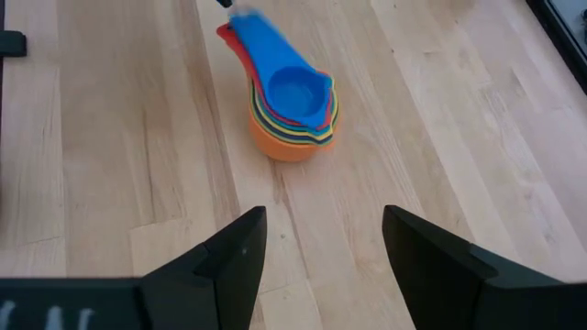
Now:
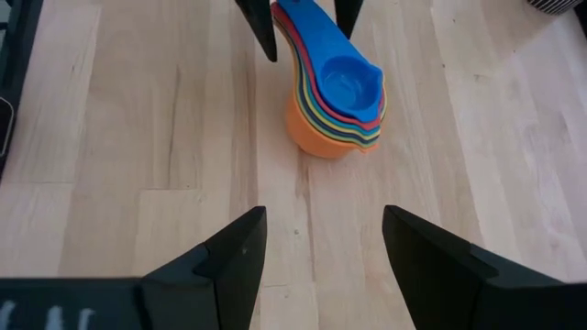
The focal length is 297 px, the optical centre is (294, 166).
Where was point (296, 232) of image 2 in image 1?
[283, 236]
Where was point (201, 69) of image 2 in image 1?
[164, 105]
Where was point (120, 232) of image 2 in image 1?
[118, 272]
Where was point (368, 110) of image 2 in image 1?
[318, 113]
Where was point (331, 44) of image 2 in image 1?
[277, 56]
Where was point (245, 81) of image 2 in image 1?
[207, 107]
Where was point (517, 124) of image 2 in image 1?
[473, 89]
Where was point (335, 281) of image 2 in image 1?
[327, 273]
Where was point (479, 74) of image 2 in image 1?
[427, 51]
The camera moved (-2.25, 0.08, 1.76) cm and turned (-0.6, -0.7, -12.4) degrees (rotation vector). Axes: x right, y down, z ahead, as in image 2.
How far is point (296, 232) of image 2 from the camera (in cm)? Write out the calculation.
Match in image 1: (283, 236)
Lens distortion: small
Corrected for the turn = (283, 236) rotated by (0.6, 0.7, 12.4) degrees = (272, 229)
Disparity in x = 272 - 296 = -24 px
Pixels from centre = 272 - 294 = -22 px
Depth = (focal length * move right - pixels from centre * move ahead) / disparity = (297 * (-2.25) - (-22) * 1.76) / (-24) = (-668.25 - (-38.72)) / (-24) = -629.53 / (-24) = 26.2 cm
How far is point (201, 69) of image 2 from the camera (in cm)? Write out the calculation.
Match in image 1: (164, 105)
Lens distortion: small
Corrected for the turn = (164, 105) rotated by (0.6, 0.7, 12.4) degrees = (184, 76)
Disparity in x = 184 - 201 = -17 px
Pixels from centre = 184 - 294 = -110 px
Depth = (focal length * move right - pixels from centre * move ahead) / disparity = (297 * (-2.25) - (-110) * 1.76) / (-17) = (-668.25 - (-193.6)) / (-17) = -474.65 / (-17) = 27.9 cm
